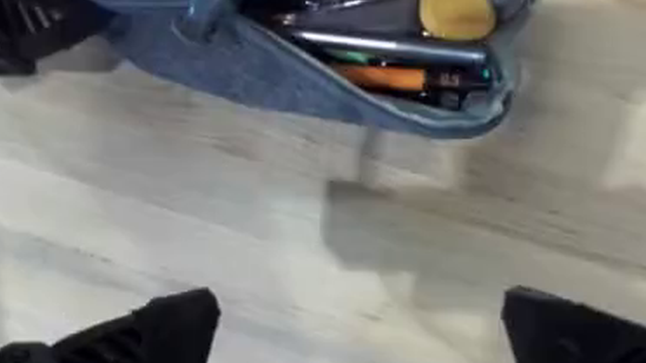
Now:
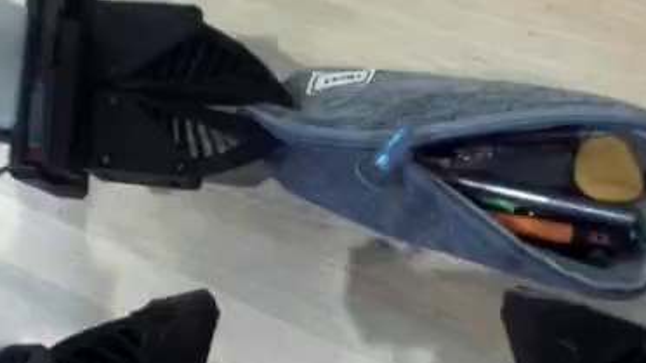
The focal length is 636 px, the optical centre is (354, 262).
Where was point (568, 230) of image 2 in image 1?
[420, 75]
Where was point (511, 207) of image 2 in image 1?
[363, 58]
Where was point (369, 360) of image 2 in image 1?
[255, 236]
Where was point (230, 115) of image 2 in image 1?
out of view
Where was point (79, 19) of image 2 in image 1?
out of view
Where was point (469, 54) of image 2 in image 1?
out of view
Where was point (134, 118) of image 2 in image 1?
out of view
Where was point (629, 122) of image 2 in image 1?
out of view
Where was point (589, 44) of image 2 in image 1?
out of view
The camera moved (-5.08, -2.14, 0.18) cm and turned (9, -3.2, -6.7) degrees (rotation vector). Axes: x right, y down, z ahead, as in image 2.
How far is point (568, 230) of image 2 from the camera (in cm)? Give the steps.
Match in image 1: (420, 75)
Lens distortion: small
Corrected for the turn = (420, 75) rotated by (-9, 3.2, 6.7) degrees = (469, 189)
Shift in x = 469 - 568 = -99 px
Pixels from centre = 469 - 354 = 115 px
Depth = (focal length * move right - pixels from centre * move ahead) / shift = (636 * (-5.08) - 115 * 0.18) / (-99) = (-3230.88 - 20.7) / (-99) = -3251.58 / (-99) = 32.8 cm
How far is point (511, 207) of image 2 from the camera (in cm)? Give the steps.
Match in image 1: (363, 58)
Lens distortion: small
Corrected for the turn = (363, 58) rotated by (-9, 3.2, 6.7) degrees = (415, 167)
Shift in x = 415 - 511 = -96 px
Pixels from centre = 415 - 354 = 61 px
Depth = (focal length * move right - pixels from centre * move ahead) / shift = (636 * (-5.08) - 61 * 0.18) / (-96) = (-3230.88 - 10.98) / (-96) = -3241.86 / (-96) = 33.8 cm
